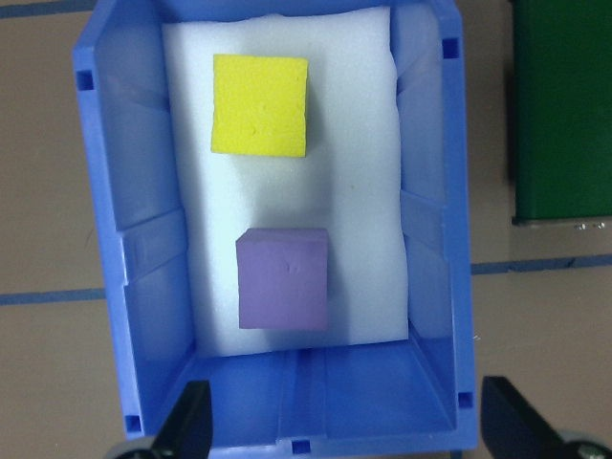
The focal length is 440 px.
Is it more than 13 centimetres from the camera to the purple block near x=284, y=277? yes
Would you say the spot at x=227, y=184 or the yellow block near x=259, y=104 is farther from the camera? spot at x=227, y=184
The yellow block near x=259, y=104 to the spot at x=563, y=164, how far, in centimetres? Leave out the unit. 20.6
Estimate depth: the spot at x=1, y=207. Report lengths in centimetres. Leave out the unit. 38.2
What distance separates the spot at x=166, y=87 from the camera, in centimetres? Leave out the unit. 33.3
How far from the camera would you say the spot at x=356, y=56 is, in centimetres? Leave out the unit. 32.8
